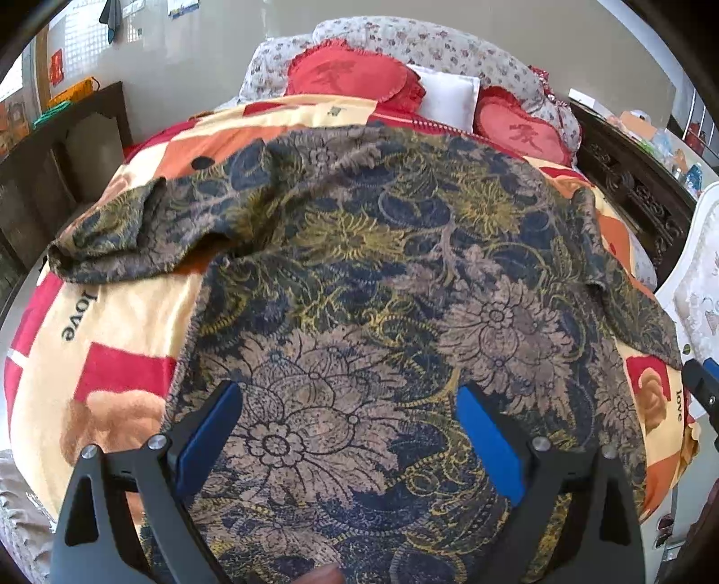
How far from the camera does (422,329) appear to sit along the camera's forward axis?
20.0cm

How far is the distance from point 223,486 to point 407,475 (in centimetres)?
11.2

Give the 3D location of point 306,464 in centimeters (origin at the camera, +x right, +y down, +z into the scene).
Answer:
(-2.5, 9.4, 14.4)

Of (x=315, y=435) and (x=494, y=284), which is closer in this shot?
(x=315, y=435)

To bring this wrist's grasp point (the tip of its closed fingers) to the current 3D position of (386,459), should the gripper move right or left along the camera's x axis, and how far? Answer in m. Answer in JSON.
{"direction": "right", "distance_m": 0.023}

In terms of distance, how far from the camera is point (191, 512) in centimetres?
11.3

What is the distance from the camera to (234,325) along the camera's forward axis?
0.604ft

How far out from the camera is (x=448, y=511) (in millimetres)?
122

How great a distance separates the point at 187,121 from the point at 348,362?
0.561 metres

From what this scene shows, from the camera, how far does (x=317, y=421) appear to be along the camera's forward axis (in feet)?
0.524

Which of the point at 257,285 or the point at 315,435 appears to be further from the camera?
the point at 257,285

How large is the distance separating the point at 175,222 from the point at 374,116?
366 millimetres

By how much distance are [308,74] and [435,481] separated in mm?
932

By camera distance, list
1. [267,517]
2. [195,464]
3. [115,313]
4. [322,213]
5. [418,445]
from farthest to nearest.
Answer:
[322,213], [115,313], [418,445], [267,517], [195,464]

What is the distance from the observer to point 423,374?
0.180m

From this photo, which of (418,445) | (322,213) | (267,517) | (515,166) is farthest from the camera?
(515,166)

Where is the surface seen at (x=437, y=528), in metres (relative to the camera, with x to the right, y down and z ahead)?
(0.052, 0.130, 0.115)

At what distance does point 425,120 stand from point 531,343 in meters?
0.448

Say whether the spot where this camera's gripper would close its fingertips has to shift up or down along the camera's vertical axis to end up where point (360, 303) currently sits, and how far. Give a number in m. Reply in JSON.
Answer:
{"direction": "up", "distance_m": 0.037}

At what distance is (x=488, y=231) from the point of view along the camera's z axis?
10.52 inches

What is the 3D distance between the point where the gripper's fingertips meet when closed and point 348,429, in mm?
50

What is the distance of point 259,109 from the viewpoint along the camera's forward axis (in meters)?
0.415

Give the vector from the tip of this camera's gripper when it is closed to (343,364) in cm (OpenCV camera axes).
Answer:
(-0.3, 0.4, 5.2)

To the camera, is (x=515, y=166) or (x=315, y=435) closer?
(x=315, y=435)

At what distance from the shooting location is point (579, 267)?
250 mm

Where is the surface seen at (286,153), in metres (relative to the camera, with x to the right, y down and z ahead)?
(-0.075, -0.183, 0.286)

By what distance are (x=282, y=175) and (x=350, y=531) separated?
1.077ft
